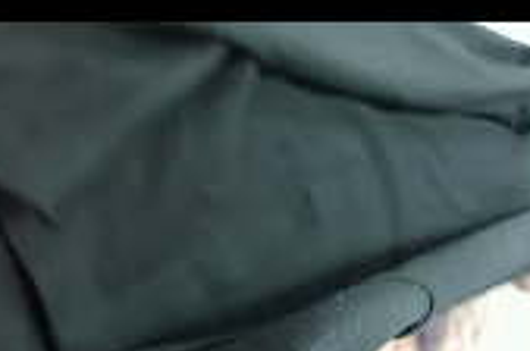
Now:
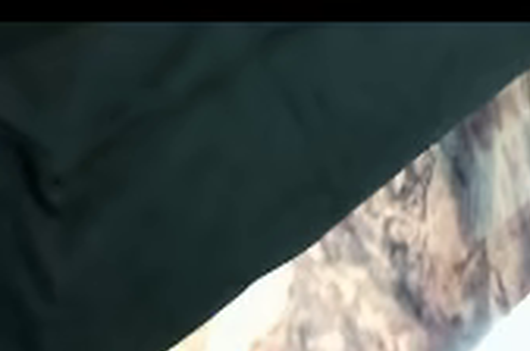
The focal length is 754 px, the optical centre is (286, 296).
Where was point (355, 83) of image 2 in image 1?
[421, 232]
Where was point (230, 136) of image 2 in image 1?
[354, 236]
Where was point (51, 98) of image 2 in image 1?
[277, 175]
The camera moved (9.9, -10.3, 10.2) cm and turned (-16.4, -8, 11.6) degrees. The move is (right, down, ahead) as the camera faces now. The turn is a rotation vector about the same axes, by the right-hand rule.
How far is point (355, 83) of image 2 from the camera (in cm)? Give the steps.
Same point in image 1: (421, 232)
Lens distortion: small
With the camera's turn undone = (421, 232) rotated by (16.4, 8, -11.6) degrees = (507, -44)
Disparity in x = 507 - 355 = 152 px
Pixels from centre = 507 - 286 = 221 px
Depth = (focal length * move right - pixels from centre * move ahead) / disparity = (754 * 9.9 - 221 * 10.2) / 152 = (7464.6 - 2254.2) / 152 = 5210.4 / 152 = 34.3 cm
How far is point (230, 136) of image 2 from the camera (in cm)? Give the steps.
Same point in image 1: (354, 236)
Lens distortion: small
With the camera's turn undone = (354, 236) rotated by (16.4, 8, -11.6) degrees = (433, -21)
Disparity in x = 433 - 230 = 203 px
Pixels from centre = 433 - 286 = 147 px
Depth = (focal length * move right - pixels from centre * move ahead) / disparity = (754 * 9.9 - 147 * 10.2) / 203 = (7464.6 - 1499.4) / 203 = 5965.2 / 203 = 29.4 cm
